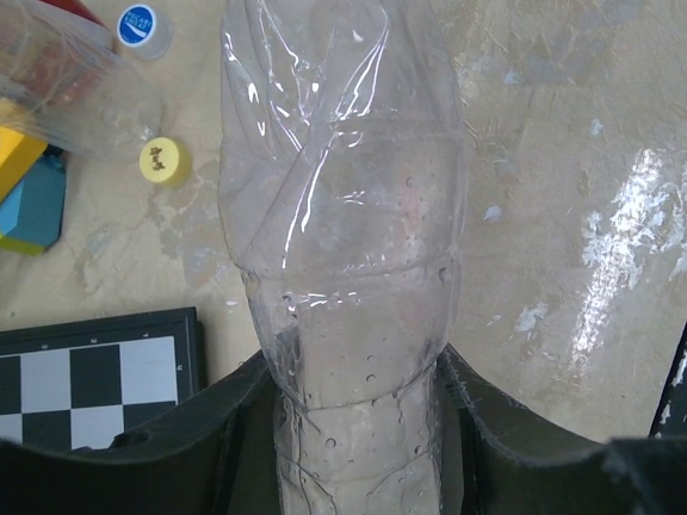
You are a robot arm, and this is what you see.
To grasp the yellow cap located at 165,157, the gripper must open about 3.3cm.
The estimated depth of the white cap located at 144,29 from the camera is 29.2cm.
